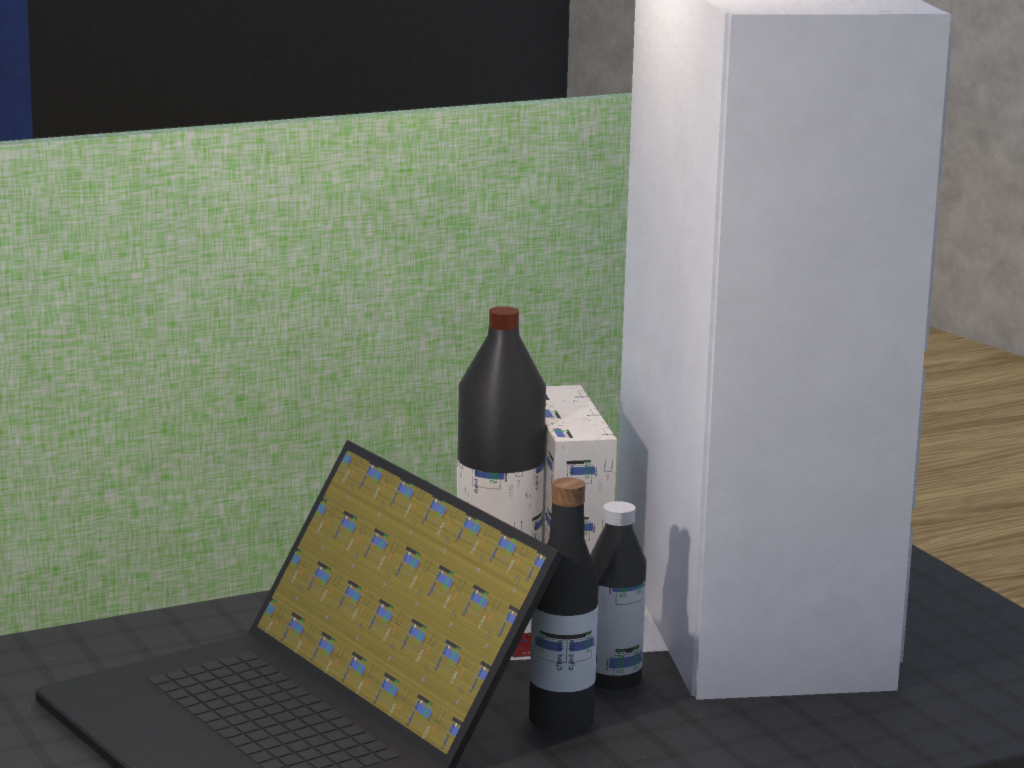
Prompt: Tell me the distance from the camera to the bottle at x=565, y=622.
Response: approximately 7.0 feet

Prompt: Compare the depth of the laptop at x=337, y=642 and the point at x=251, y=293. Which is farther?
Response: the point at x=251, y=293

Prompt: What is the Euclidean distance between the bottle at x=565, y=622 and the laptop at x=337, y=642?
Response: approximately 0.8 feet

